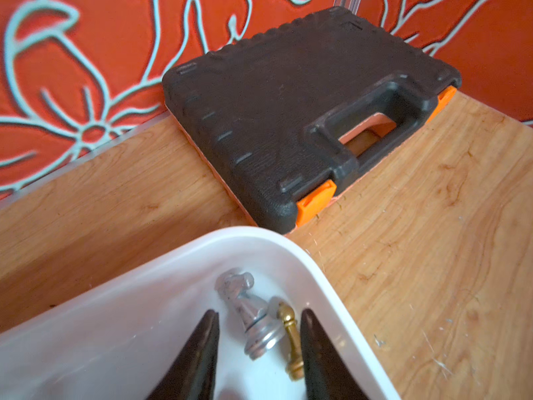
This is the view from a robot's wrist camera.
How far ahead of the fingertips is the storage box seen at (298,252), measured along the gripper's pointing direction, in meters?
About 0.035 m
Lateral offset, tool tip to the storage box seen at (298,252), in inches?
0.9 in to the right
